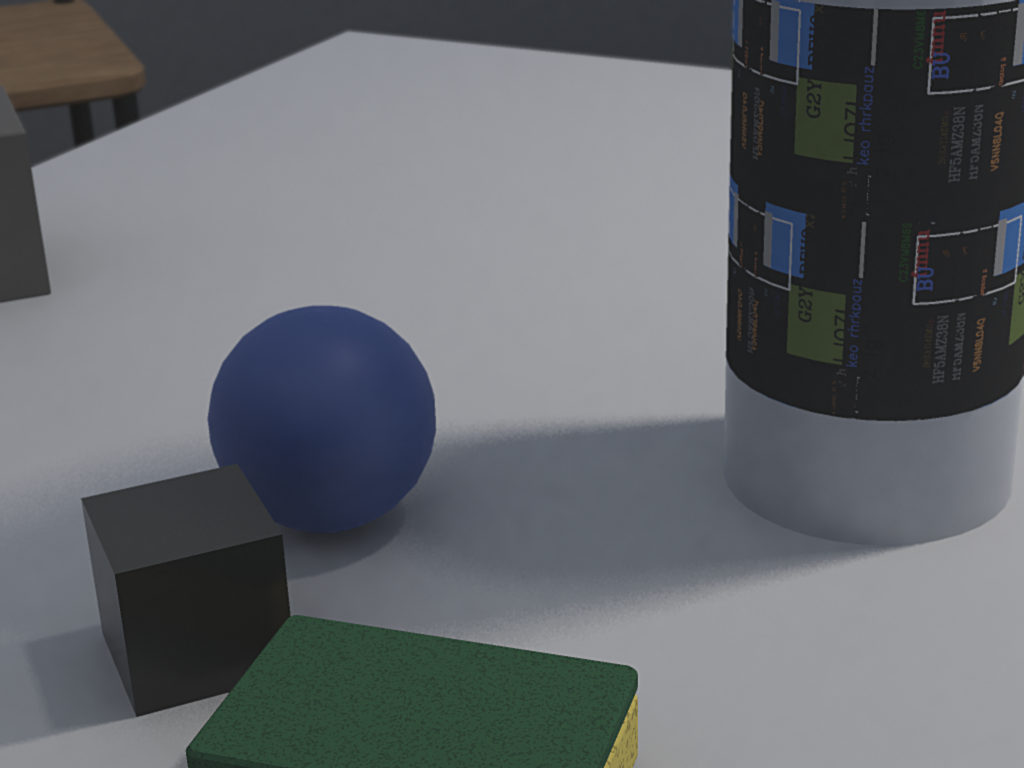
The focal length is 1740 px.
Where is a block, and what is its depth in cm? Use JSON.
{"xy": [185, 584], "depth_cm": 42.9}
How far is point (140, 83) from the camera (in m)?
1.987
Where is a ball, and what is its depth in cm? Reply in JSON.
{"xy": [324, 417], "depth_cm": 47.9}
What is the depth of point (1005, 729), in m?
0.422
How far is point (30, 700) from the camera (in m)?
0.446
